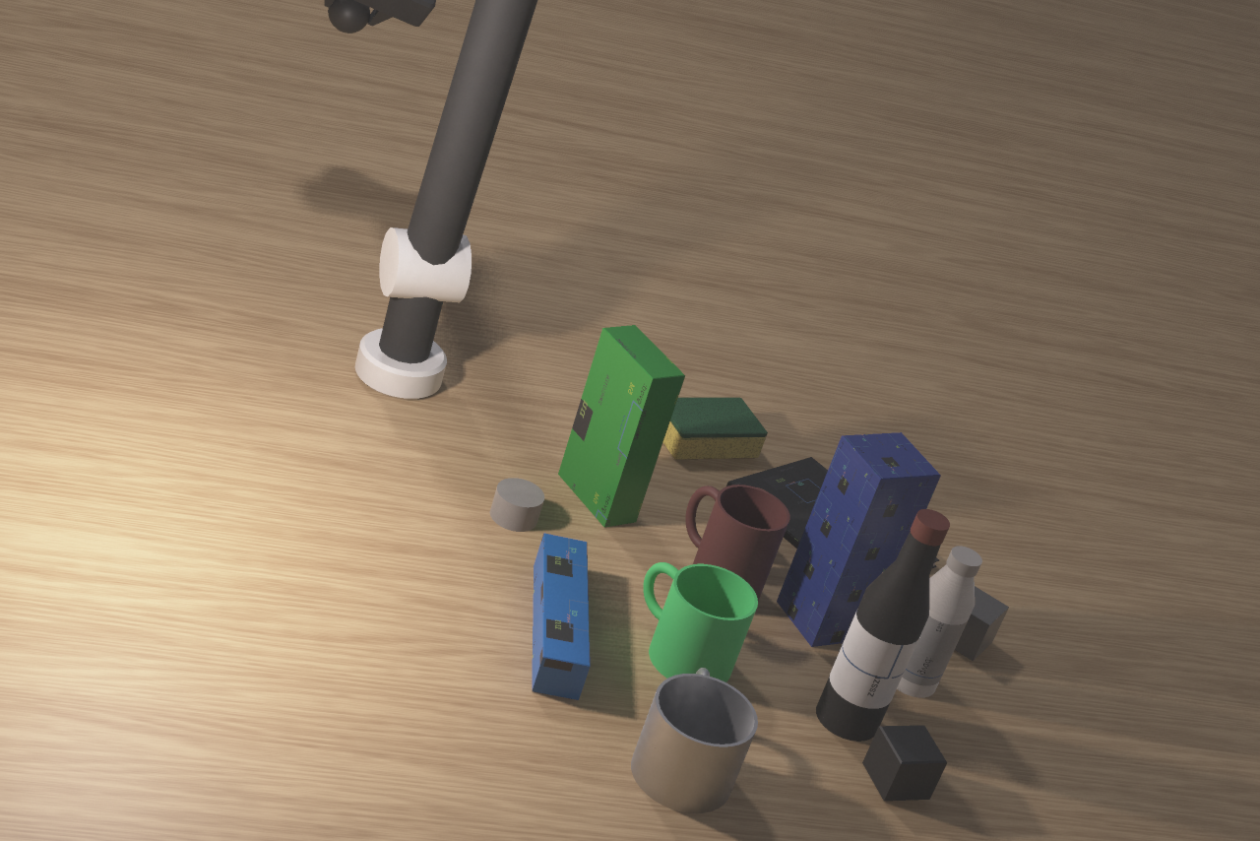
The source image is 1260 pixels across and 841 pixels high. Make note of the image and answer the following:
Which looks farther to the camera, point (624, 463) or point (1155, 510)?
point (1155, 510)

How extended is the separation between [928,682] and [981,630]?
0.100 meters

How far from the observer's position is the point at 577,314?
228.7cm

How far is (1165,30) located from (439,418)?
8.135 ft

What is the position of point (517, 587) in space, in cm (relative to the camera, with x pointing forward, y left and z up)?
(181.3, 10.5, -15.6)

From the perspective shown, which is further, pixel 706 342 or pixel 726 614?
pixel 706 342

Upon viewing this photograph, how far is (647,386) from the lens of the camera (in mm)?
1850

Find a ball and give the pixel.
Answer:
(348, 16)

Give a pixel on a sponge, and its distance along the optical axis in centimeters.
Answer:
[714, 429], 208.1 centimeters

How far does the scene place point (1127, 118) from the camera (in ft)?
11.273

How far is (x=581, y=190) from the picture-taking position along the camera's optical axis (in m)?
2.575

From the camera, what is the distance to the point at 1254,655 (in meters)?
2.063

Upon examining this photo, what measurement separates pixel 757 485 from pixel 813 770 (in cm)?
42.8

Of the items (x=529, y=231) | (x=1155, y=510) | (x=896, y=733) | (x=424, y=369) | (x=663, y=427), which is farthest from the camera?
(x=529, y=231)

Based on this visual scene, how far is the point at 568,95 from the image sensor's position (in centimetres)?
283.6

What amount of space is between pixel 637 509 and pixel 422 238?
347mm

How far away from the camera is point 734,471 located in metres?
2.090

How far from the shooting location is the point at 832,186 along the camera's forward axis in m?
2.817

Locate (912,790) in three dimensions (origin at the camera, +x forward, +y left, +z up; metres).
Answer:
(1.700, -0.247, -0.324)
